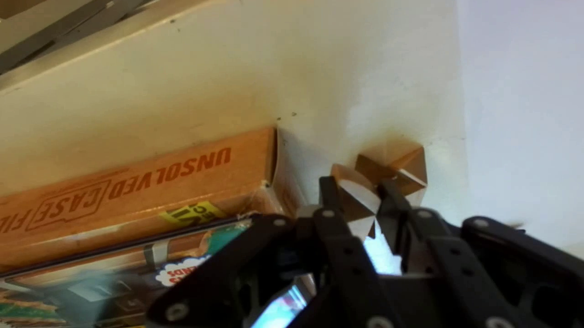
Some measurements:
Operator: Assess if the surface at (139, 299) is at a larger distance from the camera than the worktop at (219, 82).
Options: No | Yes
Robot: Yes
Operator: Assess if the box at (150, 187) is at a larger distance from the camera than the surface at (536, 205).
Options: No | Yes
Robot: No
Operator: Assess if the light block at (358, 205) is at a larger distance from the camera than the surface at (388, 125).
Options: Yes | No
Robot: No
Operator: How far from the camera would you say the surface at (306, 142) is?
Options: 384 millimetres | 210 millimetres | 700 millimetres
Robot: 210 millimetres
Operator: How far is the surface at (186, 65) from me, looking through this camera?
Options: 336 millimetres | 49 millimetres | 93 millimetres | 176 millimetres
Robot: 176 millimetres
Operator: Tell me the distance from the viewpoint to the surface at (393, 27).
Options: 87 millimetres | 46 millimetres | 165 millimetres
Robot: 165 millimetres
